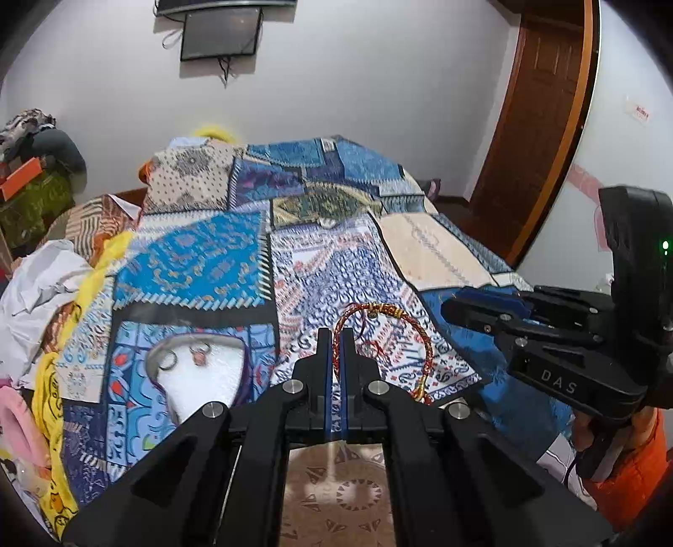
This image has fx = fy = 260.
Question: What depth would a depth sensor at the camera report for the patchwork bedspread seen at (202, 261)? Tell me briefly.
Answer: 31.9 cm.

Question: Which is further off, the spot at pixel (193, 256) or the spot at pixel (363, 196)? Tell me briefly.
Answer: The spot at pixel (363, 196) is further away.

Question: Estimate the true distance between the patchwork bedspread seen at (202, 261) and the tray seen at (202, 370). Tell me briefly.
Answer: It comes to 17.4 cm.

